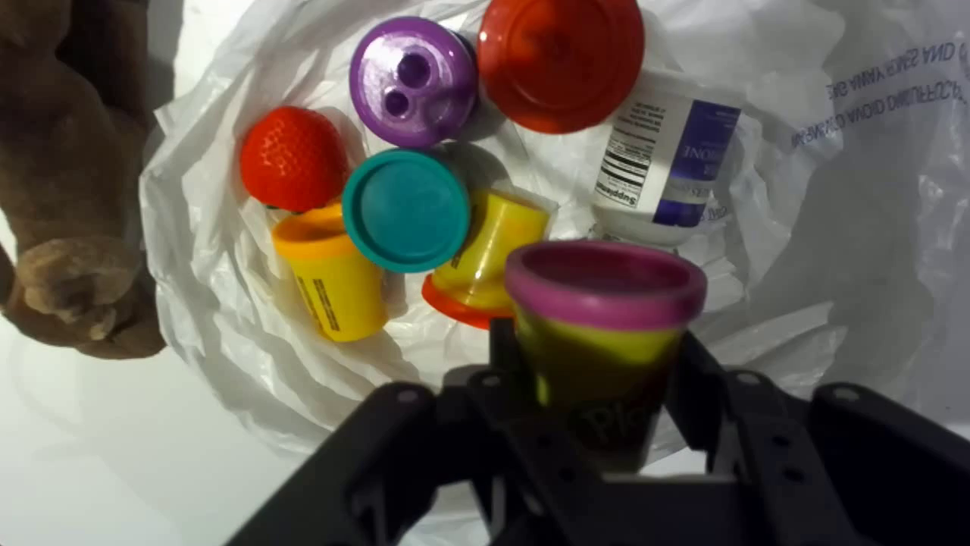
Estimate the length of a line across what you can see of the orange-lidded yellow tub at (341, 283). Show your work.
Real span ≈ 6.4 cm
Edges: (303, 213), (370, 336)
Span in pixels = √((370 − 303)² + (336 − 213)²) = 140 px
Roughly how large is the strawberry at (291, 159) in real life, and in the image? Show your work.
Real span ≈ 4.4 cm
Edges: (241, 176), (342, 142)
Span in pixels = √((342 − 241)² + (176 − 142)²) = 107 px
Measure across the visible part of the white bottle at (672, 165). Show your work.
Real span ≈ 4.5 cm
Edges: (607, 141), (715, 181)
Span in pixels = √((715 − 607)² + (181 − 141)²) = 115 px
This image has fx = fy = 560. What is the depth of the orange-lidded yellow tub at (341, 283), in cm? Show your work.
Depth = focal length × real span ÷ span in pixels = 560 × 6.4 ÷ 140 = 25.6 cm
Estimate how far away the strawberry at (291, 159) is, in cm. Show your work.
Depth = focal length × real span ÷ span in pixels = 560 × 4.4 ÷ 107 = 23.0 cm
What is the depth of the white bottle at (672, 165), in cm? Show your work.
Depth = focal length × real span ÷ span in pixels = 560 × 4.5 ÷ 115 = 21.9 cm
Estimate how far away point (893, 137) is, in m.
0.206
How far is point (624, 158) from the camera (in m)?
0.221
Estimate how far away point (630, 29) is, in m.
0.141
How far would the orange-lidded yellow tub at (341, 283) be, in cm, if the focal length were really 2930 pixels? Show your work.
Depth = focal length × real span ÷ span in pixels = 2930 × 6.4 ÷ 140 = 133.9 cm
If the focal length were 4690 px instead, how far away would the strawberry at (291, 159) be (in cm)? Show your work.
Depth = focal length × real span ÷ span in pixels = 4690 × 4.4 ÷ 107 = 192.9 cm
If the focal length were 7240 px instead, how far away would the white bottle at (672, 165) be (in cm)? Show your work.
Depth = focal length × real span ÷ span in pixels = 7240 × 4.5 ÷ 115 = 283.3 cm
